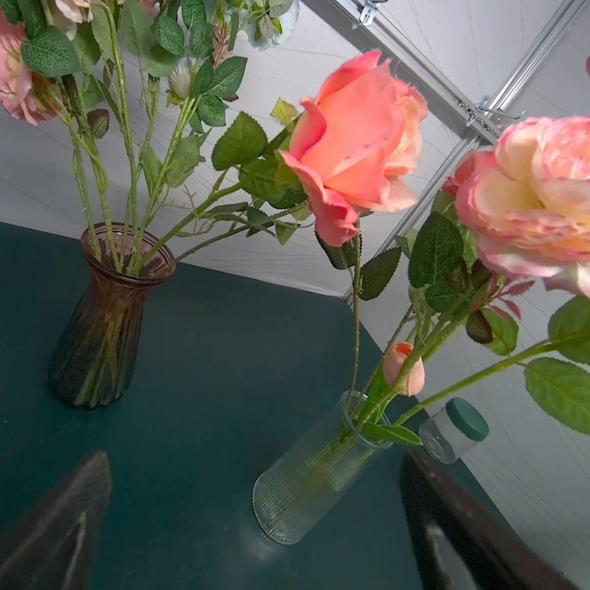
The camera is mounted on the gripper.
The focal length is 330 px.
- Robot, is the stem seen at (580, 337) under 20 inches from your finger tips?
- Yes.
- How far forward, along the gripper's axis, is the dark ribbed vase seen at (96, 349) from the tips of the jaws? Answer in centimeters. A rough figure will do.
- 25 centimeters.
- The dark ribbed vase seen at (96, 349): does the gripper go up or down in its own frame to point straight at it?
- Down.
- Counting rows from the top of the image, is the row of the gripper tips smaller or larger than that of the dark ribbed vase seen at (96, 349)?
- Larger.
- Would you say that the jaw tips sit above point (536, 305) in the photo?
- No.
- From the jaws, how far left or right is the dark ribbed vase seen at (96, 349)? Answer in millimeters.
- Left: 186 millimeters.
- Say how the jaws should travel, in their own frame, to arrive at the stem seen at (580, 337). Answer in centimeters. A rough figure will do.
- Right: 20 centimeters, then down: 3 centimeters, then forward: 10 centimeters.
